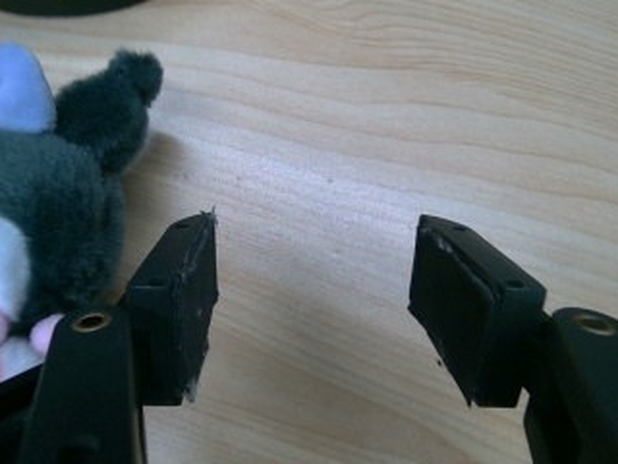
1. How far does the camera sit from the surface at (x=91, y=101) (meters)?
0.111 meters.
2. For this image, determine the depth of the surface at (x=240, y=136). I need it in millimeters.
153 millimeters.
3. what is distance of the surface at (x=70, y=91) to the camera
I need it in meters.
0.112 meters.
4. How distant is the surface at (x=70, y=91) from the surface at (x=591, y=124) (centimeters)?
19.3 centimeters.
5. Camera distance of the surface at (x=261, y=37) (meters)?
0.166 meters.
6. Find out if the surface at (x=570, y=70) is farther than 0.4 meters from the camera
No.
